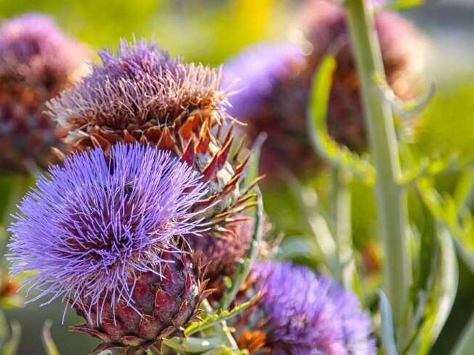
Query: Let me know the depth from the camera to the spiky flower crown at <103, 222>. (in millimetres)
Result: 395 mm
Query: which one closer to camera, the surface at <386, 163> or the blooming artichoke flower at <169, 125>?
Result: the blooming artichoke flower at <169, 125>
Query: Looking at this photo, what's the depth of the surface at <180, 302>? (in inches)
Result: 15.7 in
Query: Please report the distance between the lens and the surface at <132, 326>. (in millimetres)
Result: 401 mm
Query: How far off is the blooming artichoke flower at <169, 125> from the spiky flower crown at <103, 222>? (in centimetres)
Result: 4.3 cm
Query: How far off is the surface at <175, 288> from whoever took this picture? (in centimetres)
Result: 40.0 cm
